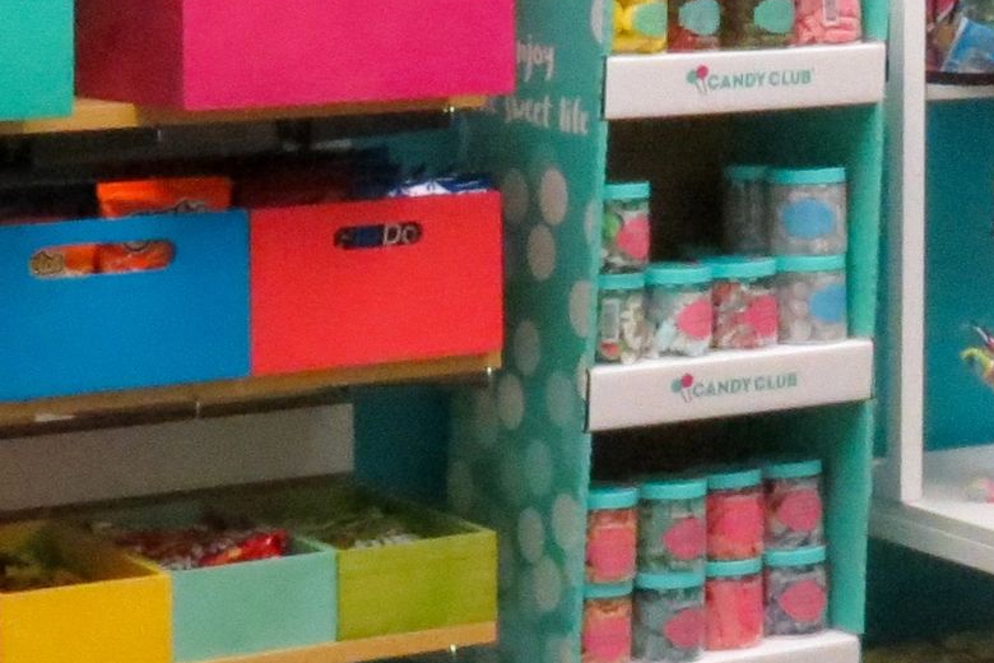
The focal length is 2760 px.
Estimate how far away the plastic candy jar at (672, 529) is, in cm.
320.9
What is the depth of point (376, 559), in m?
3.066
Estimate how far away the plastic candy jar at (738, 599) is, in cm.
327.7
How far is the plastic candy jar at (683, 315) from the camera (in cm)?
319.9
